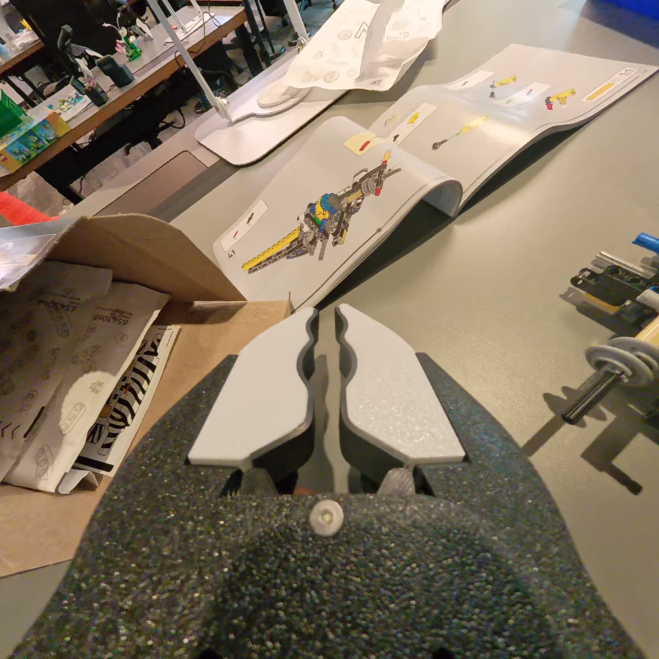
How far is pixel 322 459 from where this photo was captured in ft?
0.486

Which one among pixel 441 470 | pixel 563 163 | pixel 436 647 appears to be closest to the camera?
pixel 436 647

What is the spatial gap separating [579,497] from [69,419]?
0.267 metres

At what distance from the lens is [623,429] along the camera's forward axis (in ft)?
0.389

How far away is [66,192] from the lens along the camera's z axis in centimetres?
135.2

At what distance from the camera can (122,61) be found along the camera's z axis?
51.92 inches

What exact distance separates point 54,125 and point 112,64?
31.5cm

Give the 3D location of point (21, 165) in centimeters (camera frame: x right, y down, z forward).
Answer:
(-112.8, -59.8, 101.1)

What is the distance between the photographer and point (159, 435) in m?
0.068

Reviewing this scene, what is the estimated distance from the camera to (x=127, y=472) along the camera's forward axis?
0.061 m

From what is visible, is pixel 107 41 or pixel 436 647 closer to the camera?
pixel 436 647

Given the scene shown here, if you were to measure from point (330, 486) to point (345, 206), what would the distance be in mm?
174

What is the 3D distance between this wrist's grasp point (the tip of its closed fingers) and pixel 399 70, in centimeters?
29.7

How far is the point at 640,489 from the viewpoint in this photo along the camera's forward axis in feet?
0.358

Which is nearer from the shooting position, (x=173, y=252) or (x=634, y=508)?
(x=634, y=508)

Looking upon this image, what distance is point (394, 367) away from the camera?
9.0 cm

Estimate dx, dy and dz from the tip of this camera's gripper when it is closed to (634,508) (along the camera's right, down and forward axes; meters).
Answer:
(0.119, 0.079, -0.037)

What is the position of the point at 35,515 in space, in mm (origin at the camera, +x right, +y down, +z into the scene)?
(-136, 86, 128)

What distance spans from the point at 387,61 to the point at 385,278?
29.2cm

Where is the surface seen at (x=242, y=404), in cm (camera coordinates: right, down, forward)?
(-2.4, 2.1, 7.7)

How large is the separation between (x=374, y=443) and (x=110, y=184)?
50.9cm

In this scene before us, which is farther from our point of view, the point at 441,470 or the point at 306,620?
the point at 441,470

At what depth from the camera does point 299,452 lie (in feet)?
0.238

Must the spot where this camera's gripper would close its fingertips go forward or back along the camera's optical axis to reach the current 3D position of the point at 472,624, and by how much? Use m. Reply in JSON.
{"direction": "back", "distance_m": 0.106}

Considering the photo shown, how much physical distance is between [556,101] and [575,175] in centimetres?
8.0

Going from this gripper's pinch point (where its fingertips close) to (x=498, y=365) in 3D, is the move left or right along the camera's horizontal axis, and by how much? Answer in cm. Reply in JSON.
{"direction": "right", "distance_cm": 8.9}

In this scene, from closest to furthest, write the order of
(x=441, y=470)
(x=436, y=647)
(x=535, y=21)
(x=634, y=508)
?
(x=436, y=647), (x=441, y=470), (x=634, y=508), (x=535, y=21)
